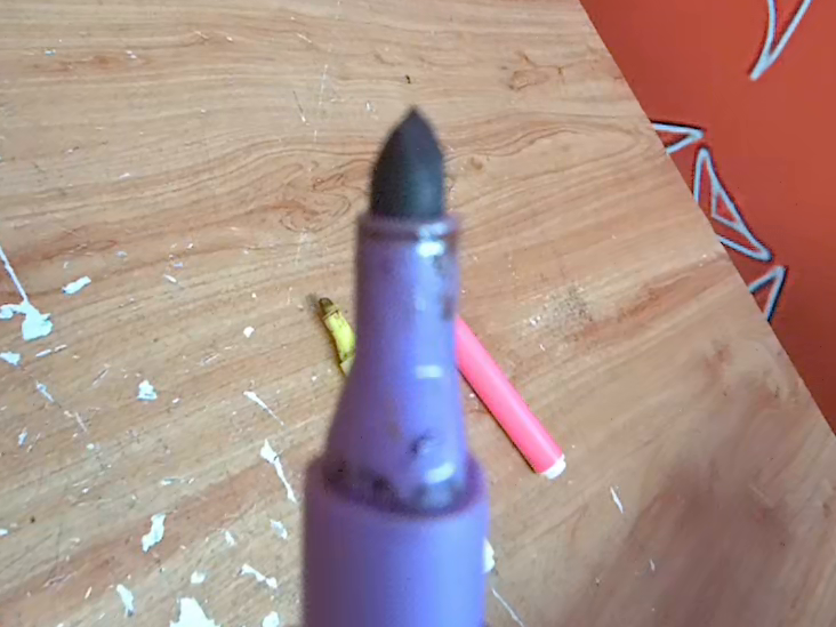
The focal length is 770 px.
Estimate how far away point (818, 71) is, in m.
0.639
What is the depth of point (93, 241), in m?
0.286
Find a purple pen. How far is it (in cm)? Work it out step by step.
Location: (396, 475)
Opposite edges: (303, 524), (488, 528)
Span in the image = sqrt((488 - 303)**2 + (528 - 524)**2) = 185 px
True span ~ 1.4 cm
Depth = focal length * true span / span in the image = 770 * 1.4 / 185 = 5.8 cm
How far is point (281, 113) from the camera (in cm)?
38.0
